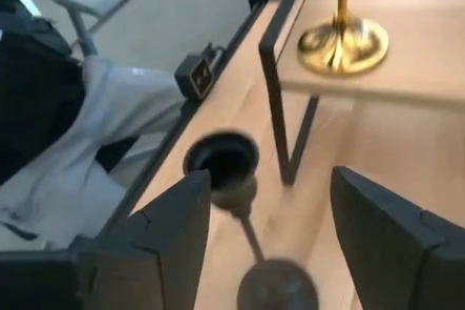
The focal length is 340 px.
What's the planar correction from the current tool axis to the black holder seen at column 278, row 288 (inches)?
It's 0.8 in to the right and 6.8 in down in the gripper's frame.

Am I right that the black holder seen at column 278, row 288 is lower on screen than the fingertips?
Yes.

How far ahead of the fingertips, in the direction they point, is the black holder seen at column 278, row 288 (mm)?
About 119 mm along the axis.

